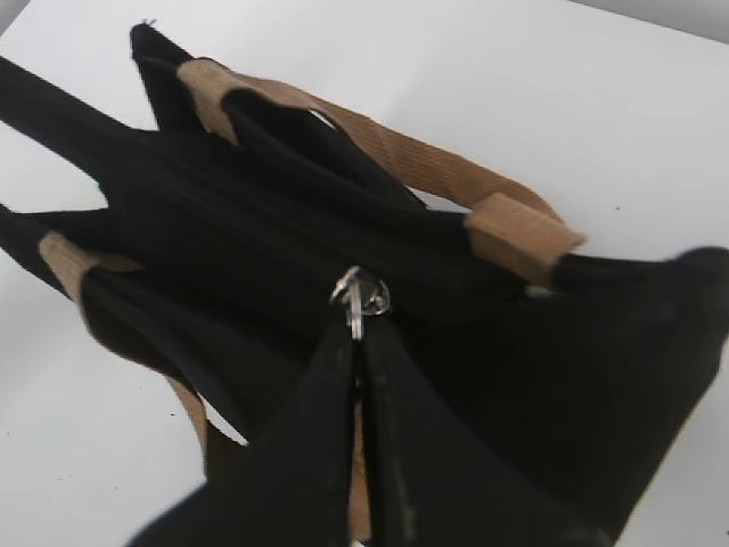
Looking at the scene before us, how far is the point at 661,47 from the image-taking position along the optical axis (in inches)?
13.30

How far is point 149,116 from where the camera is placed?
0.475 metres

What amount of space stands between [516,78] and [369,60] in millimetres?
110

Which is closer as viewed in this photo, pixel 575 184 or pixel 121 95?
pixel 575 184

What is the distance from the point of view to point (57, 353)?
16.67 inches

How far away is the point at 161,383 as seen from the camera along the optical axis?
38.3cm

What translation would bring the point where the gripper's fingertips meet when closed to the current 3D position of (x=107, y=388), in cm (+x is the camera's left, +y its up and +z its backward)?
(18.2, -7.0, -27.6)

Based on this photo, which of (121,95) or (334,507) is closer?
(334,507)

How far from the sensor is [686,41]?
0.333 metres

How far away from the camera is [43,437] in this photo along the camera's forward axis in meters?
0.403

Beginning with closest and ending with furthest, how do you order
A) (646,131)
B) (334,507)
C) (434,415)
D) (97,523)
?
(334,507) → (434,415) → (646,131) → (97,523)

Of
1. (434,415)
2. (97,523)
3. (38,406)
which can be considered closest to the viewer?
(434,415)

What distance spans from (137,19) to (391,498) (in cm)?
56.1

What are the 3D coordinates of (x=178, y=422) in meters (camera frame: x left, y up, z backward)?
(0.124, -0.111, -0.369)

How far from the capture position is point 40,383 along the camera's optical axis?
420 mm

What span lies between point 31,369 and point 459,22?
408 mm

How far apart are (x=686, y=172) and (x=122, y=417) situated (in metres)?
0.384

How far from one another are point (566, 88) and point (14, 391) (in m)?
0.449

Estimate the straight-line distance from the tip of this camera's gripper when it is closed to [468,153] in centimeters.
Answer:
26.2

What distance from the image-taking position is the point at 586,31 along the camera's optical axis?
1.177 ft

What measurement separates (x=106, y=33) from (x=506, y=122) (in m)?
0.397

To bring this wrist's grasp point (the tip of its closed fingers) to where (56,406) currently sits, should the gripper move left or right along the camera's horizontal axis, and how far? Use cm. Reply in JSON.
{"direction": "left", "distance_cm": 22.3}

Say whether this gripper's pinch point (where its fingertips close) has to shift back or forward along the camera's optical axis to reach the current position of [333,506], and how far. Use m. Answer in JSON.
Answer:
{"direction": "back", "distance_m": 0.060}

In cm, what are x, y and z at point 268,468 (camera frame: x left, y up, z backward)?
(1.2, -2.7, -6.9)

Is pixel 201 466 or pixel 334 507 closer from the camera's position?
pixel 334 507

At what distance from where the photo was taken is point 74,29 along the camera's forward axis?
551 millimetres

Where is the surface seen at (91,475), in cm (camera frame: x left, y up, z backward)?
(18.5, -15.0, -37.8)
